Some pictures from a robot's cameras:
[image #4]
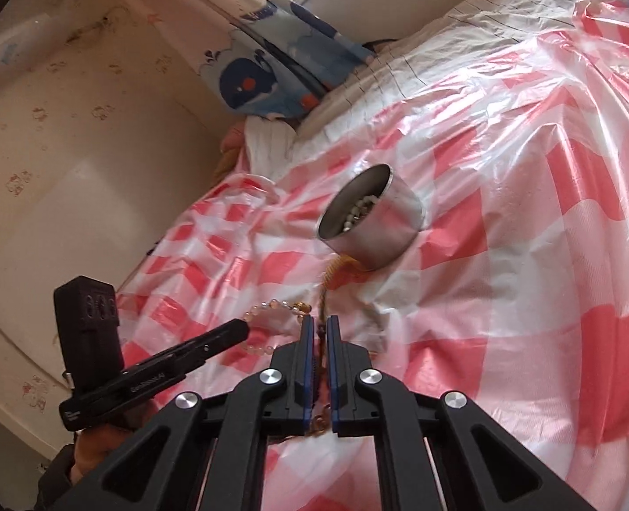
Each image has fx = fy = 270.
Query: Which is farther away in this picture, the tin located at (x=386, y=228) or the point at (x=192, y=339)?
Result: I'd go with the tin located at (x=386, y=228).
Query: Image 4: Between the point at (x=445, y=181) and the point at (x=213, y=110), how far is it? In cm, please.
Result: I'd say 130.5 centimetres.
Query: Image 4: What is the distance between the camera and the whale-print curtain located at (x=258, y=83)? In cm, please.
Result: Estimated at 87.9 centimetres.
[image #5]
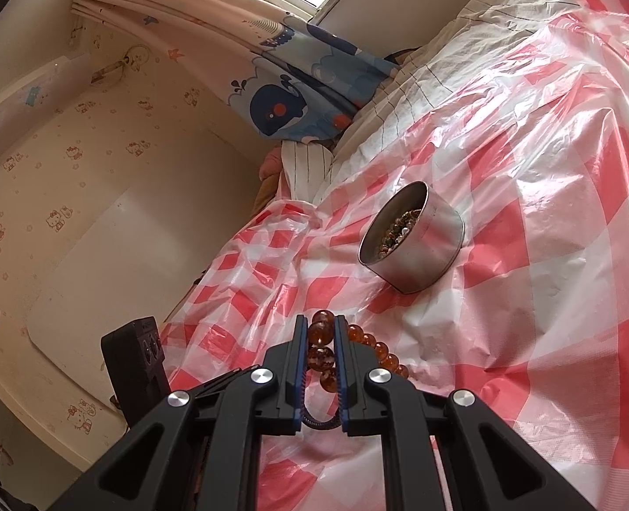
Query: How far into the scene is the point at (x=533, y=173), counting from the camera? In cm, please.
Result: The depth is 13.7 centimetres.
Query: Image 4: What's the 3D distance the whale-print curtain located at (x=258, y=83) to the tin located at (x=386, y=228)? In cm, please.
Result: Estimated: 96.5 centimetres.
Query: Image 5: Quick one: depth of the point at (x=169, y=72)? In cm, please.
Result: Approximately 107.8 centimetres.
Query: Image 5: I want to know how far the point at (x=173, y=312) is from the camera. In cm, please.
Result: That's 79.0 centimetres.
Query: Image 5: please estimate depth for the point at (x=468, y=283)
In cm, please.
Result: 16.4 centimetres or so.
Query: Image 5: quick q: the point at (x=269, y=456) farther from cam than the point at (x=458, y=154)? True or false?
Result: False.
